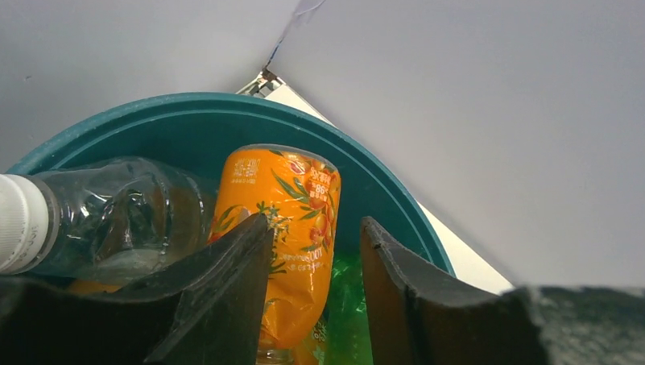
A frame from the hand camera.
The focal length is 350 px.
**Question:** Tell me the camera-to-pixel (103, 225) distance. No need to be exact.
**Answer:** 0.14 metres

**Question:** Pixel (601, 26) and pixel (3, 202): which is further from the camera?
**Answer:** pixel (601, 26)

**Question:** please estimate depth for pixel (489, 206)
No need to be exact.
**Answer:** 0.62 metres

